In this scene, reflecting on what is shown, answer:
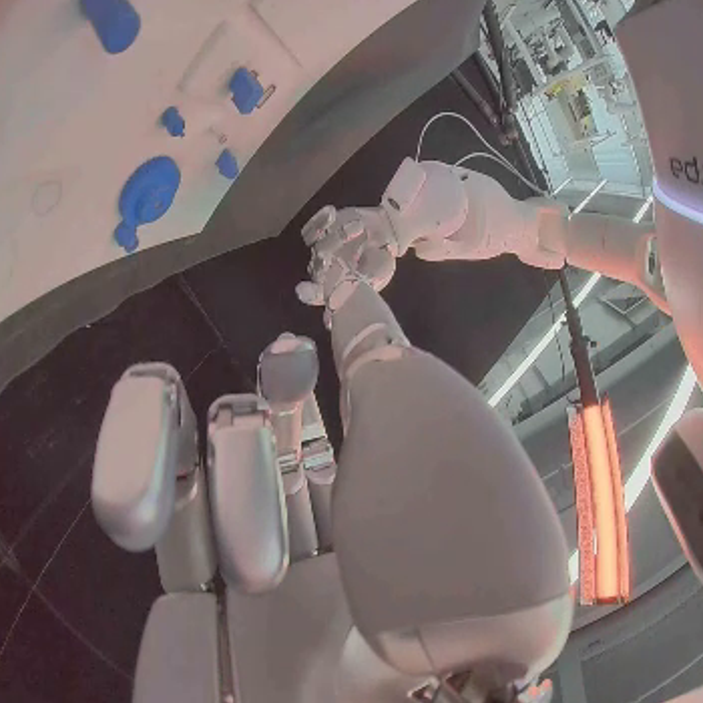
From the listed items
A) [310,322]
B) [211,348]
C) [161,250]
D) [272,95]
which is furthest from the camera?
[310,322]

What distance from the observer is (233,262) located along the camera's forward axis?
3.084 feet

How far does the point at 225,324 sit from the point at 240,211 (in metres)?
0.592

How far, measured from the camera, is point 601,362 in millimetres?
2412

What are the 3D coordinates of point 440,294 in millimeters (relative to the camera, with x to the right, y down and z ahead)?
(409, -217, 1200)

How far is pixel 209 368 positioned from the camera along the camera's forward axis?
33.12 inches

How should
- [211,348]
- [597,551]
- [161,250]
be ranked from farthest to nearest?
[211,348] > [597,551] > [161,250]

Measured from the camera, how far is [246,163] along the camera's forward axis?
1.042 ft

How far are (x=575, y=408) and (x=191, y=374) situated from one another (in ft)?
3.531

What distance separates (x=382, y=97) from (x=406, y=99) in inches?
4.88

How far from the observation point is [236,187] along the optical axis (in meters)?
0.353

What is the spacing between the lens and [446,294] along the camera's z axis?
120.3cm

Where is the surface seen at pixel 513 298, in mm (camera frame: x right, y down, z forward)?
(861, -247, 1291)

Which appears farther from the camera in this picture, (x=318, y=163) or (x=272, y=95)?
(x=318, y=163)

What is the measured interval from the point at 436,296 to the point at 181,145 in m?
1.142

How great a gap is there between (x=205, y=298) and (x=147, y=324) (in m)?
0.249

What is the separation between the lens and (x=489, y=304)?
1264 mm

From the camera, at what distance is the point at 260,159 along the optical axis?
13.38 inches

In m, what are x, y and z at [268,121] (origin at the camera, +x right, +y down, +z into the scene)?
(-0.098, -0.215, 0.269)

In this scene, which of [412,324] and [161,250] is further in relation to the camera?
[412,324]

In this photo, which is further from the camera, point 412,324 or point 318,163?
point 412,324

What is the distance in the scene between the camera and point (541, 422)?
8.549ft

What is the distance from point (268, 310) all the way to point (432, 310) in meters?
0.719
